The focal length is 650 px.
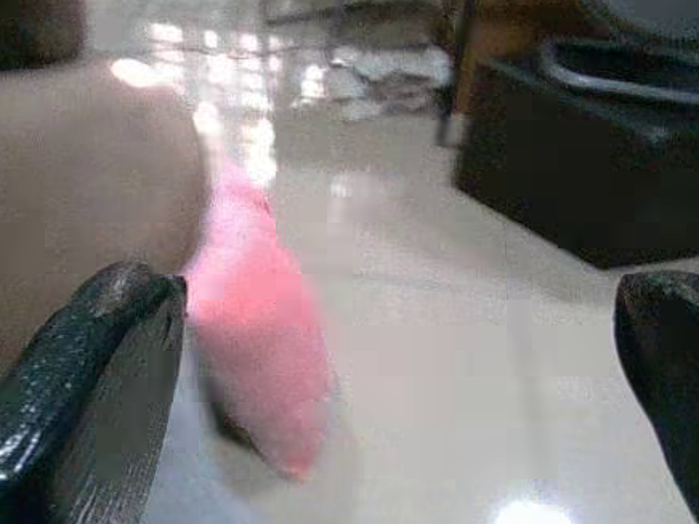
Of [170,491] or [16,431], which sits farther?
[170,491]

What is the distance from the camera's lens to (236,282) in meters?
0.703

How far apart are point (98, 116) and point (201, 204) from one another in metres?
0.180

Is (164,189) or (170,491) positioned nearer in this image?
(170,491)

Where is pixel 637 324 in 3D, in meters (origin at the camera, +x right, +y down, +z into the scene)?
(0.043, 0.009, 0.096)

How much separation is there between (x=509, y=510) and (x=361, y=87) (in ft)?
3.589

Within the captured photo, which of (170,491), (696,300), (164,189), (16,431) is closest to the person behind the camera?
(16,431)

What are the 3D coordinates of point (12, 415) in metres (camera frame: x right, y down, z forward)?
(-0.031, 0.014, 0.061)

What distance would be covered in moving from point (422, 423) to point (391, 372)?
0.315ft

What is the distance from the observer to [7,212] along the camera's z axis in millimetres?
656

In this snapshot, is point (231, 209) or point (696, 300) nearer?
point (696, 300)

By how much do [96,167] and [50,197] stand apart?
0.069 m

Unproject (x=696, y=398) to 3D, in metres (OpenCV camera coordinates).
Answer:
(0.043, 0.017, 0.081)

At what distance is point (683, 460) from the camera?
0.280 ft

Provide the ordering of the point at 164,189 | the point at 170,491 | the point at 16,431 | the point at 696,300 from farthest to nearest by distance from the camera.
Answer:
the point at 164,189 > the point at 170,491 > the point at 696,300 > the point at 16,431

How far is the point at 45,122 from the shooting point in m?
0.786

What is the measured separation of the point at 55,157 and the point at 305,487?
1.701ft

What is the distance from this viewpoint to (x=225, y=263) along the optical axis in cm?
70.9

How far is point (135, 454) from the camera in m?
0.079

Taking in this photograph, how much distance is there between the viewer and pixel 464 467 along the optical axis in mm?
908

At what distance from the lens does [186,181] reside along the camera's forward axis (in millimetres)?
780

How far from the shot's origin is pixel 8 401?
0.204 ft

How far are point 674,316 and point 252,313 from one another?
25.23 inches
